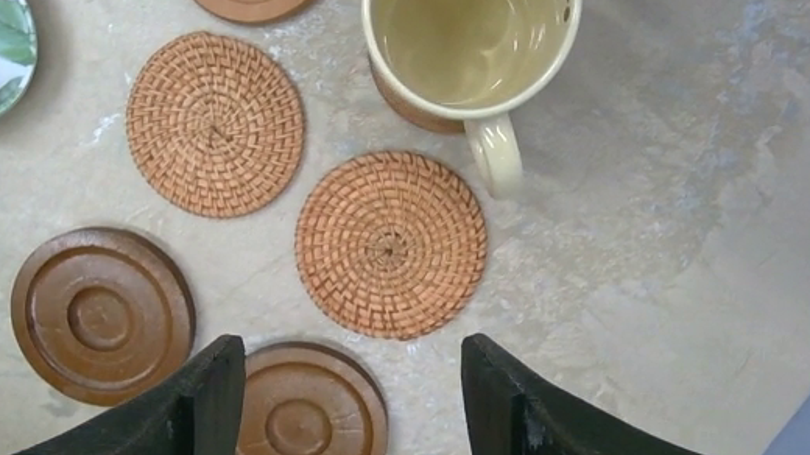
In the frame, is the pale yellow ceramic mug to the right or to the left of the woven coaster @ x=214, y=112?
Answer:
right
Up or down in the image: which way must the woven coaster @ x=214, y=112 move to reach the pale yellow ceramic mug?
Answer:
up
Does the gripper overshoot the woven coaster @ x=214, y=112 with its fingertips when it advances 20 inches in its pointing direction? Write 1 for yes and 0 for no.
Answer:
1
